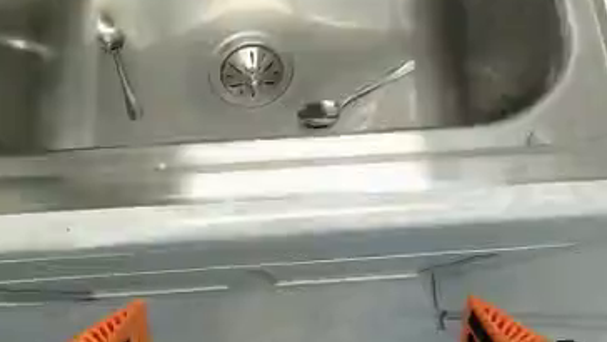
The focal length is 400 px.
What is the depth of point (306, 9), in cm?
53.0
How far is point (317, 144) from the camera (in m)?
0.274
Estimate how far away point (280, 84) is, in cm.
51.4
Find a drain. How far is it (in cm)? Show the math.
Location: (250, 77)
Edge pixels: (225, 100), (274, 50)
Span in the image = sqrt((274 - 225)**2 + (100 - 50)**2) = 70 px
Actual span ~ 9.4 cm
Depth = focal length * actual span / span in the image = 400 * 9.4 / 70 = 53.7 cm
